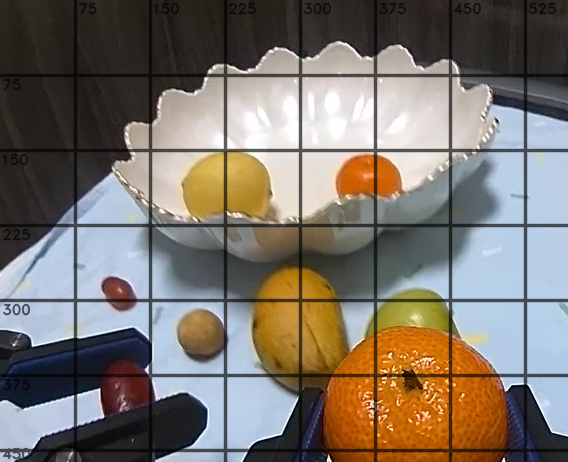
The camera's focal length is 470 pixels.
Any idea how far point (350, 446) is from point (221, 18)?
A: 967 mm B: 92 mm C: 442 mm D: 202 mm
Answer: A
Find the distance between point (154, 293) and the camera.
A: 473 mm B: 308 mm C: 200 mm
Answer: B
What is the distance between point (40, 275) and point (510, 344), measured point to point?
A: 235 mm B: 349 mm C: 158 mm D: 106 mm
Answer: B
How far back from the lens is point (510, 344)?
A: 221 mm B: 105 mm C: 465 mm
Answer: A
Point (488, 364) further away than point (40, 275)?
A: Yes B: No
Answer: B
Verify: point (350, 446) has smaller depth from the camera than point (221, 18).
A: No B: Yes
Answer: B
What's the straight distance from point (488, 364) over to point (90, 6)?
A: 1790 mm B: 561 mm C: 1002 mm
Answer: C
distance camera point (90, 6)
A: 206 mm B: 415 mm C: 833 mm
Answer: C
